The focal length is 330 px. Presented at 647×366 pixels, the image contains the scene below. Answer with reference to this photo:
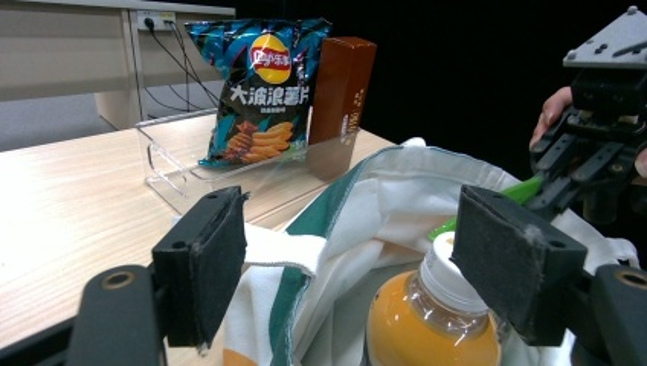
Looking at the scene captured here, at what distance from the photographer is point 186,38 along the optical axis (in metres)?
1.627

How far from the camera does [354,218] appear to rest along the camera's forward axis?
0.292m

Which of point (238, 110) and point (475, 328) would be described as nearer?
point (475, 328)

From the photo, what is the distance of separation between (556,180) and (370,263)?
0.573ft

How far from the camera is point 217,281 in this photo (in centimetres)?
7.8

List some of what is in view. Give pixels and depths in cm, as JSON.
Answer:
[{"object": "bottle", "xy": [435, 327], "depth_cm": 13.7}]

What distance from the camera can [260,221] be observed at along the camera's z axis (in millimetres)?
383

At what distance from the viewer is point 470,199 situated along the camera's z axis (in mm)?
90

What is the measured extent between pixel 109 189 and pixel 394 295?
37.8 cm

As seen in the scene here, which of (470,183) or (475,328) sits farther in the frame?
(470,183)

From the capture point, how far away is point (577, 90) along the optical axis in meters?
0.253

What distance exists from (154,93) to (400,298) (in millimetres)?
2436

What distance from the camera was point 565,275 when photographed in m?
0.065

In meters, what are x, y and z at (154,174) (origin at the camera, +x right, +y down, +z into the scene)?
(-0.198, -0.009, 0.390)

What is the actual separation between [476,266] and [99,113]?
93.64 inches

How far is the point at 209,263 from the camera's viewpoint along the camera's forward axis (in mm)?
72

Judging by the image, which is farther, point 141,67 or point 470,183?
point 141,67

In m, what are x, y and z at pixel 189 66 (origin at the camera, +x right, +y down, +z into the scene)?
(-0.673, -0.592, 1.678)
